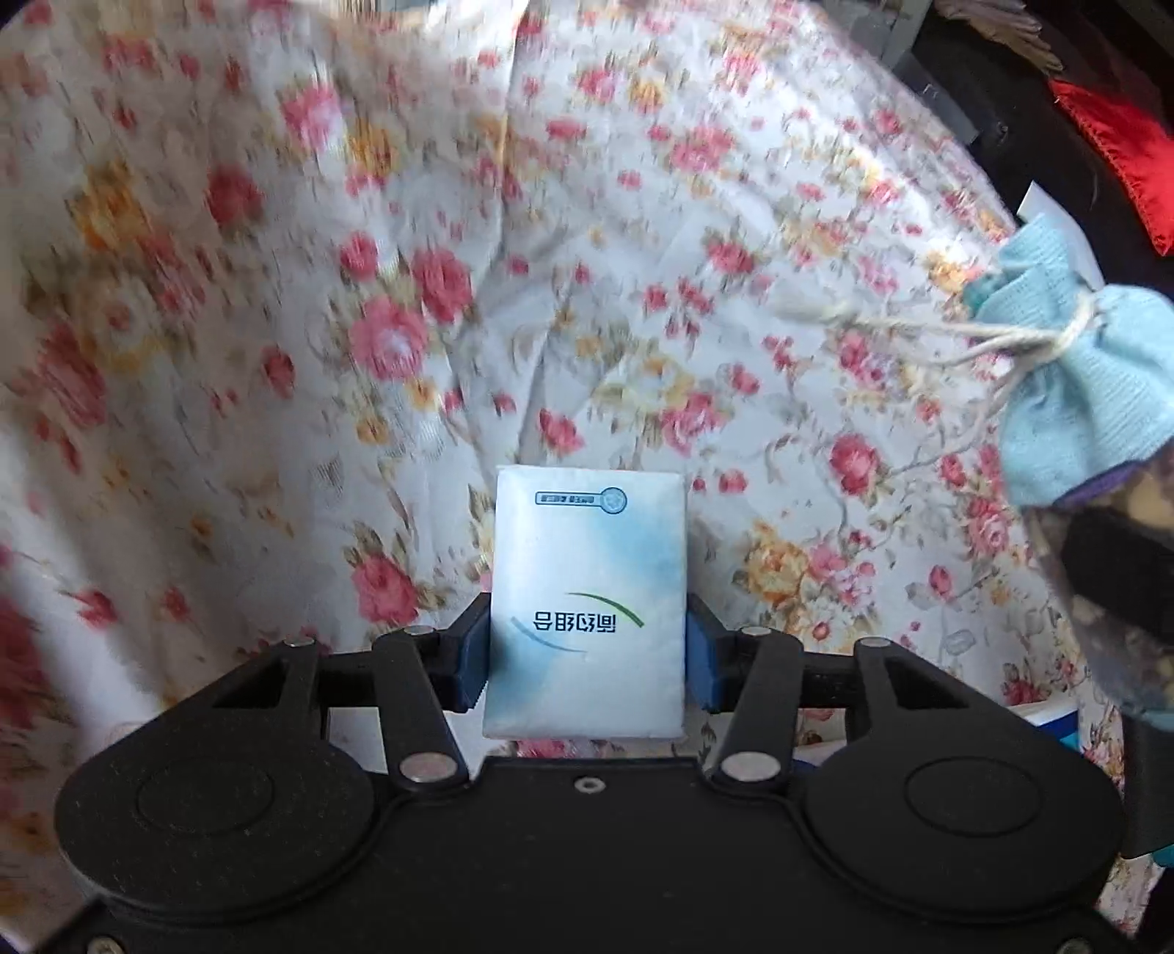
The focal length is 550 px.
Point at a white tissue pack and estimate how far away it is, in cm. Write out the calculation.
Pixel: (588, 548)
Opposite edges: (583, 737), (588, 470)
Size in pixels = sqrt((588 - 583)**2 + (737 - 470)**2) = 267 px
True size ~ 6.3 cm
Distance from the camera = focal length * true size / size in pixels = 550 * 6.3 / 267 = 13.0 cm
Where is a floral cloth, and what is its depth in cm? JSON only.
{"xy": [320, 269], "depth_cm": 15.2}
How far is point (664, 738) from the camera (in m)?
0.116
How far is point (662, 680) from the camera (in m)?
0.117
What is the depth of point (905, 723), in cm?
6.2
